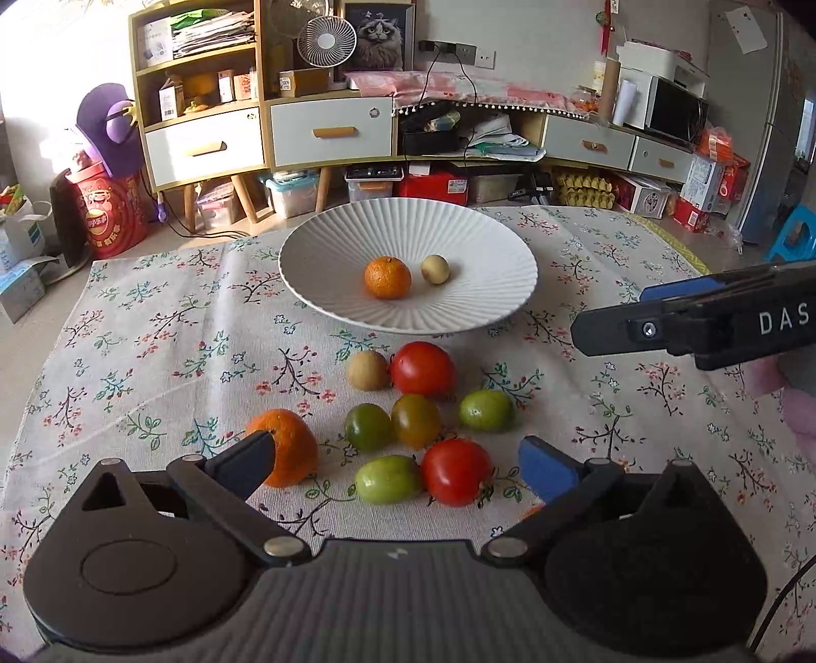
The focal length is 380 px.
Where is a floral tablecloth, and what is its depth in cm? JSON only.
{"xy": [152, 347], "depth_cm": 26.1}
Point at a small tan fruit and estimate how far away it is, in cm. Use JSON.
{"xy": [435, 268], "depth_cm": 31.0}
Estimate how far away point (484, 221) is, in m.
0.344
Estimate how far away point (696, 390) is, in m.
0.239
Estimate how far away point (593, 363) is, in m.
0.266
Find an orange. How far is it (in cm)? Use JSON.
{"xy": [287, 447], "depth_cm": 17.9}
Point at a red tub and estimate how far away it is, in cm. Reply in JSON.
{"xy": [109, 214], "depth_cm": 92.1}
